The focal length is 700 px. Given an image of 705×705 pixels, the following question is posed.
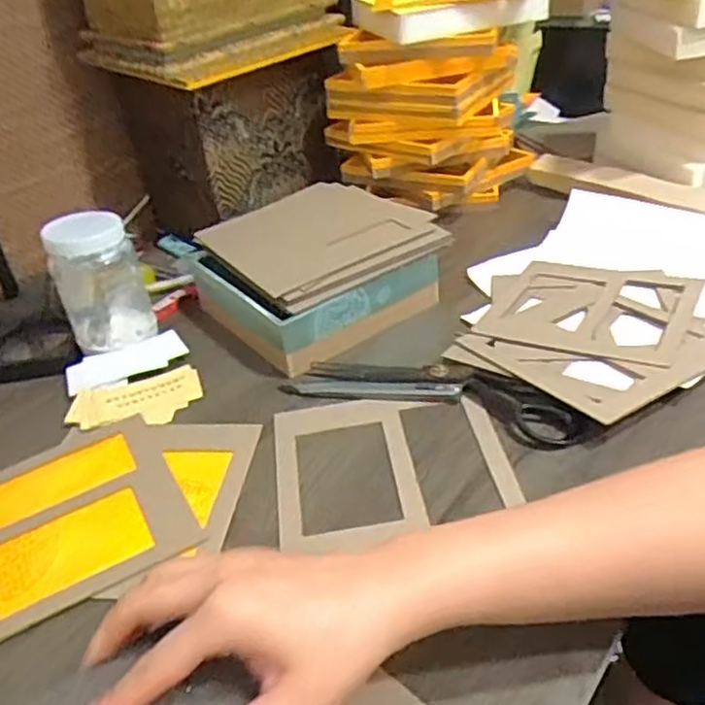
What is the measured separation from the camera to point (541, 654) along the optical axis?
1.266 ft

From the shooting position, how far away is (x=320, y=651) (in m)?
0.310

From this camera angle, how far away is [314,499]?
499mm

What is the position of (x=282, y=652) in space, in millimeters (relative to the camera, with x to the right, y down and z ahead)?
(-31, 133, 308)

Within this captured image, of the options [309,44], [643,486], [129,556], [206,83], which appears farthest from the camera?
[309,44]

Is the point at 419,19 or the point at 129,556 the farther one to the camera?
the point at 419,19

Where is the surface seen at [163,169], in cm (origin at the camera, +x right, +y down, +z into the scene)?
(-22.4, -21.7, 82.5)

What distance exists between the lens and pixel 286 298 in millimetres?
605

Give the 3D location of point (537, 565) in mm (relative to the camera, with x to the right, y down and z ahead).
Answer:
(89, 103, 336)

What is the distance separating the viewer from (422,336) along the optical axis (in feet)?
2.317

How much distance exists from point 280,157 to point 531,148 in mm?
402

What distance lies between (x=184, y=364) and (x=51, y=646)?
0.930 feet

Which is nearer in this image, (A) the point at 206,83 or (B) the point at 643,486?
(B) the point at 643,486

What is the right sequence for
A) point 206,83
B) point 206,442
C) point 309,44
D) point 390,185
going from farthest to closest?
point 390,185, point 309,44, point 206,83, point 206,442

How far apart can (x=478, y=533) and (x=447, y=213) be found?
572 mm

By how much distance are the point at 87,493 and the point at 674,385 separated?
1.485ft

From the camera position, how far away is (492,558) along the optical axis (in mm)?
334

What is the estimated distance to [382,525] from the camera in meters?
0.470

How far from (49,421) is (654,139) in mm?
724

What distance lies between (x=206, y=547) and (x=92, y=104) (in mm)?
561

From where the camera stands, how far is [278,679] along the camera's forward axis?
308mm

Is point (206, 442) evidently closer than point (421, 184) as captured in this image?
Yes

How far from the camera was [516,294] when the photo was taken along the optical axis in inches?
27.54
